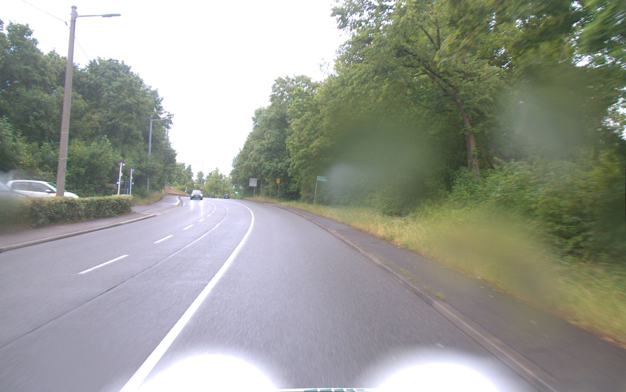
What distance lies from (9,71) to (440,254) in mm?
48551

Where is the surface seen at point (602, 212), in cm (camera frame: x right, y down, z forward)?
(582, 39, 1077)

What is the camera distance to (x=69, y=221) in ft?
69.7

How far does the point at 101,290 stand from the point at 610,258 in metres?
9.24

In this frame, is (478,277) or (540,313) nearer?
(540,313)

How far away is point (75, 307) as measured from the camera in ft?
23.1

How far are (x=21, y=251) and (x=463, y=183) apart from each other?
15.6 m

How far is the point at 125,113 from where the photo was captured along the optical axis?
5190 cm

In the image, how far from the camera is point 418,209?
78.9 ft

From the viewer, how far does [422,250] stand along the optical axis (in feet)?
44.2

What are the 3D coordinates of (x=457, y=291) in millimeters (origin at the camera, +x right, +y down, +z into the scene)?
(2134, 1431, 8061)

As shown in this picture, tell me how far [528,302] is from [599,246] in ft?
14.0

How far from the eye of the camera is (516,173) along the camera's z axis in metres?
16.5

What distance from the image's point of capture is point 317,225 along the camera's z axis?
25874 millimetres

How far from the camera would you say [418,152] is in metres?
23.6

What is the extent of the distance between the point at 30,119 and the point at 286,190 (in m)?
34.9

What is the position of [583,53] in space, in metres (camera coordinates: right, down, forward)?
(3.17, -1.58, 6.28)

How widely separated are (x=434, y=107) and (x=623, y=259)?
12.9 metres

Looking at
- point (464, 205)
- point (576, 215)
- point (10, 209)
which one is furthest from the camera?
point (464, 205)

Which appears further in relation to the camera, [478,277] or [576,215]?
[576,215]

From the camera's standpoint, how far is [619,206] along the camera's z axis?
10194 millimetres

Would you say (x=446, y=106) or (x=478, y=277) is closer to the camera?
(x=478, y=277)

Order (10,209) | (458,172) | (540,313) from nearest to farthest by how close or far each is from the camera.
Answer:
(540,313), (10,209), (458,172)
